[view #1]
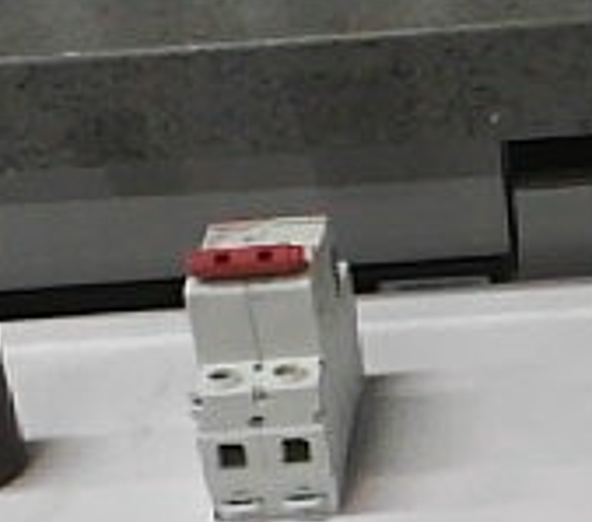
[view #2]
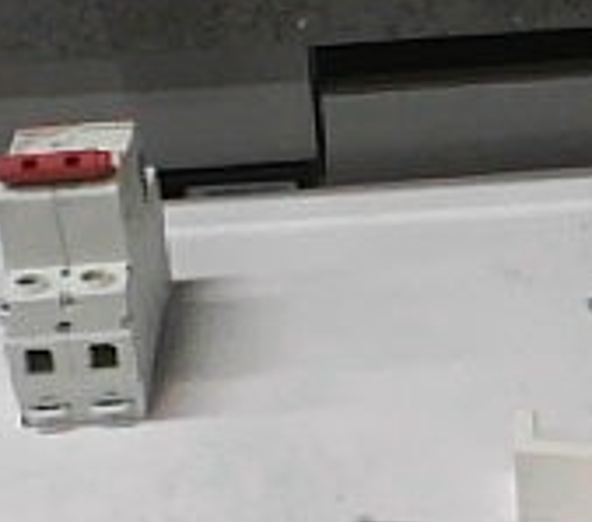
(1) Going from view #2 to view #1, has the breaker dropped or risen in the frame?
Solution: dropped
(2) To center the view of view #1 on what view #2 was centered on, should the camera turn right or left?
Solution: right
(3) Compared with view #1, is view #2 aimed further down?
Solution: yes
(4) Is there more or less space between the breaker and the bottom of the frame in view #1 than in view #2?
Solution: less
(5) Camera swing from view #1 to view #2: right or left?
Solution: right
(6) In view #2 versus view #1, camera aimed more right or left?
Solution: right
